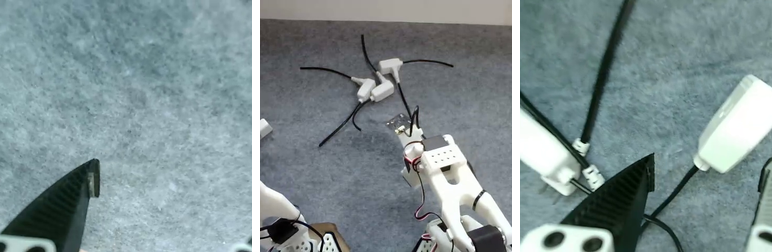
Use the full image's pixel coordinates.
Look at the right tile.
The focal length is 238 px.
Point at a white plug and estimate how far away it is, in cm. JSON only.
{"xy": [742, 126], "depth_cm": 10.8}
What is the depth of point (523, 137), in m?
0.126
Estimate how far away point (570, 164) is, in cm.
13.9
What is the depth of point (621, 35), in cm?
13.3
